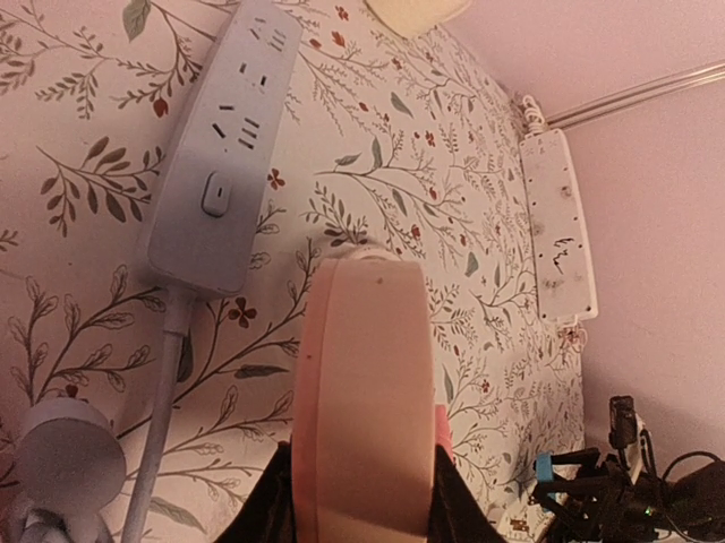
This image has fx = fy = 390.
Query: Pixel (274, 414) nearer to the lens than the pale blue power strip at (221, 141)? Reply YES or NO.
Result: NO.
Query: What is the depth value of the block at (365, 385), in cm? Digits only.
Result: 7.2
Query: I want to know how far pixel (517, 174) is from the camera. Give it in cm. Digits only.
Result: 53.0
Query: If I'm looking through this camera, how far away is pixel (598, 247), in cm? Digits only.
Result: 69.0
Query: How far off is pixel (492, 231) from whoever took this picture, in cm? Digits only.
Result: 40.9
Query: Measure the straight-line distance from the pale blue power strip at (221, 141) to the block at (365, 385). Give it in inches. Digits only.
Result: 4.9
